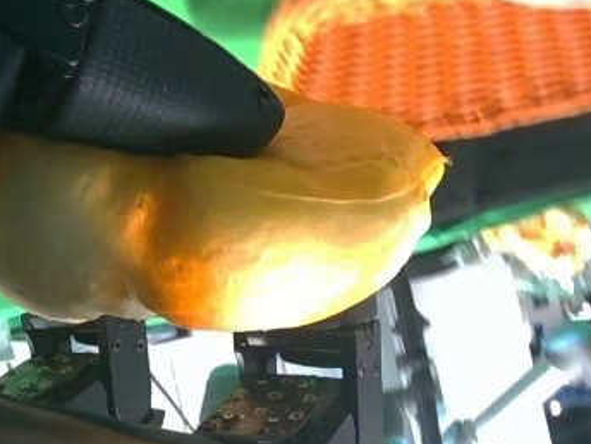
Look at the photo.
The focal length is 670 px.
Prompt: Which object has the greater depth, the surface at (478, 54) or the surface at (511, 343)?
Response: The surface at (511, 343).

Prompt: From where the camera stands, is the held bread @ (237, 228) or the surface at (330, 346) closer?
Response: The held bread @ (237, 228).

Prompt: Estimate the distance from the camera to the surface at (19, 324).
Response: About 33.0 inches.

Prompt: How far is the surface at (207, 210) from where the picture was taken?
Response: About 3.3 inches.

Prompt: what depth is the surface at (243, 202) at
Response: About 3.4 inches.

